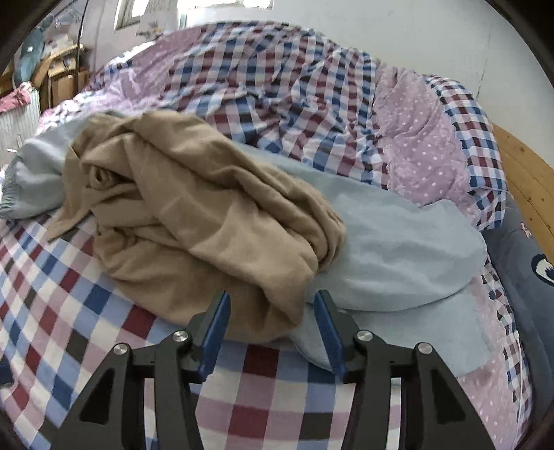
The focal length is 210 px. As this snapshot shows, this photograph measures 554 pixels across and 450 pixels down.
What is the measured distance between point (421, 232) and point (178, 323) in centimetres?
31.2

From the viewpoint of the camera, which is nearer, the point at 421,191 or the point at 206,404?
the point at 206,404

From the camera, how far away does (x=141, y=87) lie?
0.374 metres

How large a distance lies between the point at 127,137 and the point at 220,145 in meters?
0.090

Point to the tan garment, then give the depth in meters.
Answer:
(207, 207), 0.147 meters

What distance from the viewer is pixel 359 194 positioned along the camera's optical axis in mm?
317

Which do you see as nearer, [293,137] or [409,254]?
[409,254]

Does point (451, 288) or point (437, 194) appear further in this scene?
point (437, 194)

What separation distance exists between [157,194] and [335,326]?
146 mm

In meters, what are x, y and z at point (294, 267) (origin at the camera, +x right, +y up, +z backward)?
(0.013, -0.017, -0.131)

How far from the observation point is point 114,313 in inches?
5.15

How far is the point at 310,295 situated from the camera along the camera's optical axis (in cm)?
16.7

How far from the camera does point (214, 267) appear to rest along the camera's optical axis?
0.147 m

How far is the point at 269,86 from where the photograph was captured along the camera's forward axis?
423mm

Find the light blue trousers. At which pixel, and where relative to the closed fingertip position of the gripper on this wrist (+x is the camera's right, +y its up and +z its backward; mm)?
(398, 249), offset (150, 26, -98)

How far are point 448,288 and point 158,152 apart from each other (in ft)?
1.174

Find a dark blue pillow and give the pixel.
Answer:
(526,277)

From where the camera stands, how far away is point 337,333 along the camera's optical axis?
8.1 cm

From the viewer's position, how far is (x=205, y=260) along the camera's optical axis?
0.136m

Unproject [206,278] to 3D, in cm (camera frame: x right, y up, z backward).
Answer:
(-4.7, -2.7, -14.4)
